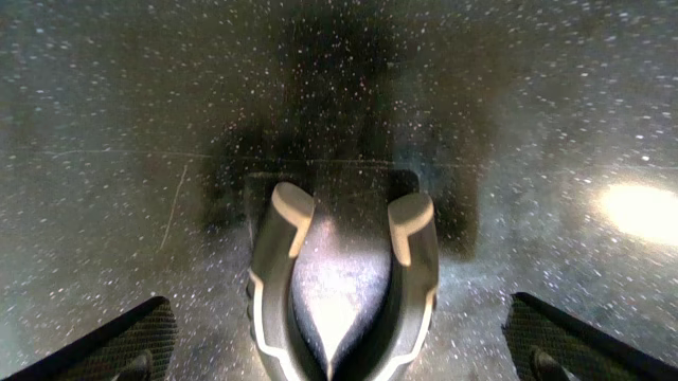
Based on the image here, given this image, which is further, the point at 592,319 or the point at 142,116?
the point at 592,319

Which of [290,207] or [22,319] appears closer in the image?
[290,207]

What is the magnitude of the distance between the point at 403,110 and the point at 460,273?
0.061 meters

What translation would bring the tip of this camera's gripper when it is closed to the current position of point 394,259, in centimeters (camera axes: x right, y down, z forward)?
(2.0, -1.4, 1.1)

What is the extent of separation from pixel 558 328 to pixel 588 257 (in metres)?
0.062

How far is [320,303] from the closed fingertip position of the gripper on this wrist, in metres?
0.026

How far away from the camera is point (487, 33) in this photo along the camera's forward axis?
91mm

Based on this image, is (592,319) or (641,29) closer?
(641,29)

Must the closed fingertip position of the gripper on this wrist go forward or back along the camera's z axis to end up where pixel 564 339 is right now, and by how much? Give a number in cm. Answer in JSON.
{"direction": "back", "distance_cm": 2.7}

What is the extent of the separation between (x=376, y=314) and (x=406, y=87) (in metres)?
0.079

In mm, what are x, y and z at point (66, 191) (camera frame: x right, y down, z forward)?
(-81, 0, 104)

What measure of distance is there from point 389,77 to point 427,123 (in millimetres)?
17

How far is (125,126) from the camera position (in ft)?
0.318

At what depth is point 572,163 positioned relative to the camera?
0.105 meters

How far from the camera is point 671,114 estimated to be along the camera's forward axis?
0.100 m

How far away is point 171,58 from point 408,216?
77mm

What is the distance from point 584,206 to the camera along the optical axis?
0.111 meters

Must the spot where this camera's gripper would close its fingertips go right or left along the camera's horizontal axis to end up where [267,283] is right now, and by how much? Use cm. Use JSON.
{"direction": "left", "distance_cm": 1.9}

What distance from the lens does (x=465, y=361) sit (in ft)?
0.443

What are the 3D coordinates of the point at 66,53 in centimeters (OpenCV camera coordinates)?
(-7.0, -3.6, 9.0)

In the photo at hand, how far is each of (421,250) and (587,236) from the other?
64 mm

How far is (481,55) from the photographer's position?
3.65 inches

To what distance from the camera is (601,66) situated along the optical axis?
0.311 ft

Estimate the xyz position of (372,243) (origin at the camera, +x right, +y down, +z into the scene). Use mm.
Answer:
(14, 17, 114)

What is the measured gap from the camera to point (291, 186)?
0.102 metres
